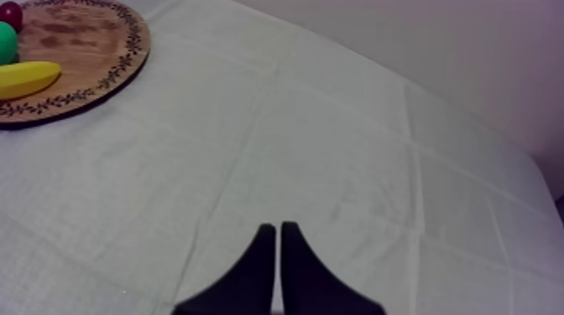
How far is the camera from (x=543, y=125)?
581 mm

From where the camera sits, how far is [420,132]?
0.498 metres

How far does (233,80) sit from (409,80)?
0.355 metres

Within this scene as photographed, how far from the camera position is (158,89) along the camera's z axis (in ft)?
1.281

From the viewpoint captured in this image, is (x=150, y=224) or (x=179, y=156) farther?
(x=179, y=156)

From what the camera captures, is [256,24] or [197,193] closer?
[197,193]

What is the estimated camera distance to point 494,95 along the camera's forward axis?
571 millimetres

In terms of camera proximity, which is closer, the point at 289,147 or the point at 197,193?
the point at 197,193

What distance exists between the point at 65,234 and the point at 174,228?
4.16 inches

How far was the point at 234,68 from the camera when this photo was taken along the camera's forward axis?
0.457 metres

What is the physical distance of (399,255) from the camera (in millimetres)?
322

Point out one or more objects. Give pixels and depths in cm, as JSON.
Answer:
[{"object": "banana", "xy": [25, 78], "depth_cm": 29.7}, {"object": "round wooden board", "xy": [84, 50], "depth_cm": 39.5}]

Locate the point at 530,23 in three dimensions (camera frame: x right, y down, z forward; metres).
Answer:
(0.463, -0.262, 0.466)

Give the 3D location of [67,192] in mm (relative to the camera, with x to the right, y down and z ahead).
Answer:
(-219, 33, 264)

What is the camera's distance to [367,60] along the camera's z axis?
594 millimetres

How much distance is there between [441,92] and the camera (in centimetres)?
60.1

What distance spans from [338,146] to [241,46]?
0.233 m

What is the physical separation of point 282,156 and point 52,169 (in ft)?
0.846
